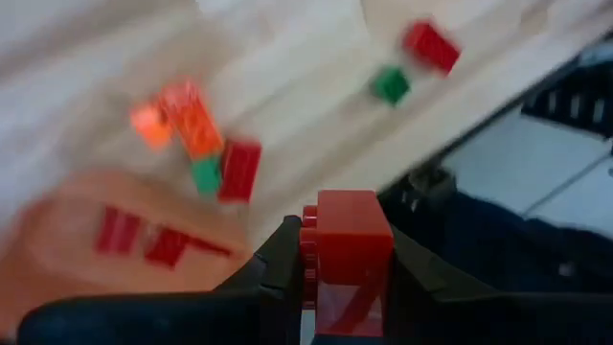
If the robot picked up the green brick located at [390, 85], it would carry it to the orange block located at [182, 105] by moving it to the left in the frame.
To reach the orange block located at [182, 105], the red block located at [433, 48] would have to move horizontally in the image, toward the left.
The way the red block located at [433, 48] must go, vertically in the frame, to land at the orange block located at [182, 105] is down.
